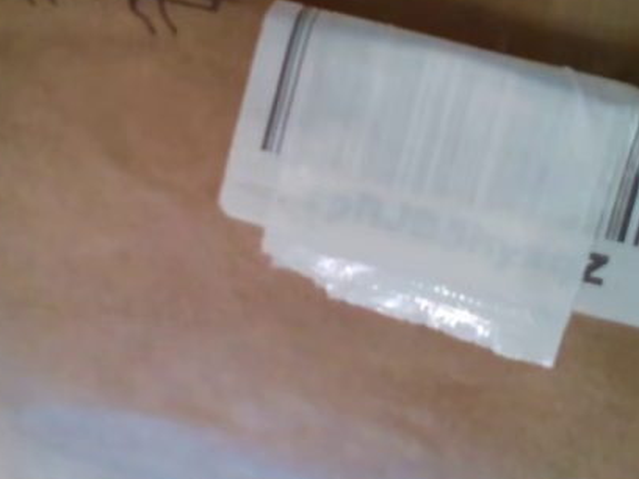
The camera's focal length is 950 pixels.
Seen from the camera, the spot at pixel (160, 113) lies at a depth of 6 in.
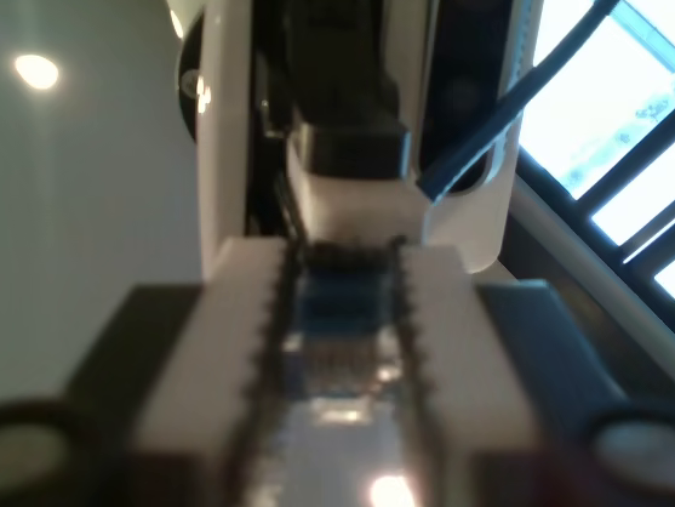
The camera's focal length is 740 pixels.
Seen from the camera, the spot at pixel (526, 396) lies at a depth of 3 in.
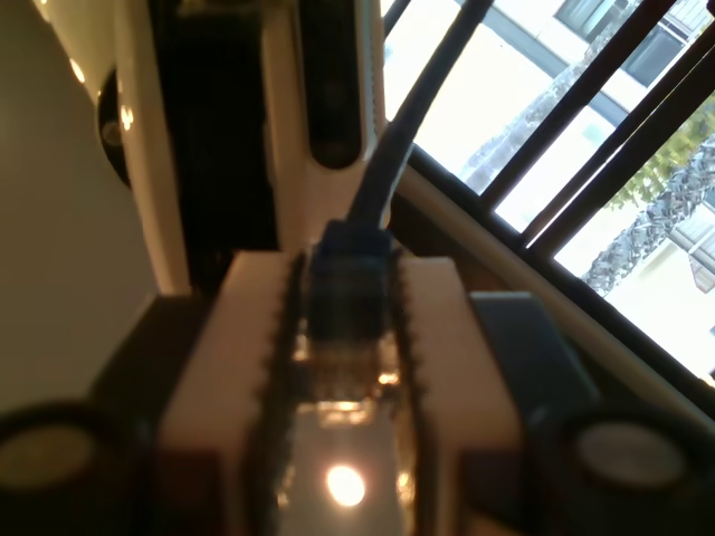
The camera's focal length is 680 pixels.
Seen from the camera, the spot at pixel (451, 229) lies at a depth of 94 in.
